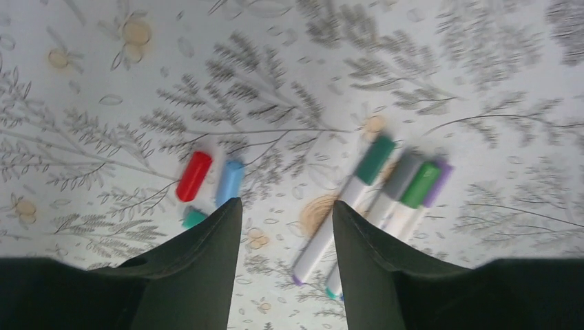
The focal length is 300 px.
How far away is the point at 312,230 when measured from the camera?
0.681 feet

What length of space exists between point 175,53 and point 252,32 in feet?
0.14

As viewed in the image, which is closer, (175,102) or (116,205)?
(175,102)

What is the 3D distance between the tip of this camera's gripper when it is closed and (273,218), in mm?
55

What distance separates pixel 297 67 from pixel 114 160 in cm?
12.0

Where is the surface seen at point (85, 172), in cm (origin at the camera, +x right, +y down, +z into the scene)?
(-12.4, 0.2, 17.5)

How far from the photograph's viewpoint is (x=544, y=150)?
0.650 ft

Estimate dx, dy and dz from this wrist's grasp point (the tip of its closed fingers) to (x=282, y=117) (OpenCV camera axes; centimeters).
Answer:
(-0.5, -4.8, 2.3)

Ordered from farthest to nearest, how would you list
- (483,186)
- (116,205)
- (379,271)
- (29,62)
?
(483,186) > (116,205) > (29,62) > (379,271)

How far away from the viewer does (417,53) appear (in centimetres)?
16.4

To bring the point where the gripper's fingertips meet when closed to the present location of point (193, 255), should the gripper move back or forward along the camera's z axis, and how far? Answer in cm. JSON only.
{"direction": "back", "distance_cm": 6.9}

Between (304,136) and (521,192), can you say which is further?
(521,192)

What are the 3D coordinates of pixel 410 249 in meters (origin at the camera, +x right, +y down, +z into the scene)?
(0.035, 0.024, 0.088)

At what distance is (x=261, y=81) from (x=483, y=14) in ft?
0.41

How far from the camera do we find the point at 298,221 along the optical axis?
0.666 ft

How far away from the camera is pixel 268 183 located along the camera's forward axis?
0.621 feet

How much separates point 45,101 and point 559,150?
31.8cm

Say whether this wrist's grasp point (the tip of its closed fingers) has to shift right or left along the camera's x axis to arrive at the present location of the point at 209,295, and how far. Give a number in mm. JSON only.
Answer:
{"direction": "left", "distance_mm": 22}

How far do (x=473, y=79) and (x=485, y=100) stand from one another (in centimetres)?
1.7

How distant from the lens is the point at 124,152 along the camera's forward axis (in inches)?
6.78

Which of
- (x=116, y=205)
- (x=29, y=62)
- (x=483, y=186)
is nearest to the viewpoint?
(x=29, y=62)

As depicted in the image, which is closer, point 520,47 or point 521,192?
point 520,47

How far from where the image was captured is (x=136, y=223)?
192 mm

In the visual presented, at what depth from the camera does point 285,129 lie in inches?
6.91

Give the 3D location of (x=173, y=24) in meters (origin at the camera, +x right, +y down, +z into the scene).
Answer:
(-0.060, -0.072, 0.147)

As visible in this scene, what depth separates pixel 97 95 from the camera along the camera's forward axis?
0.16m
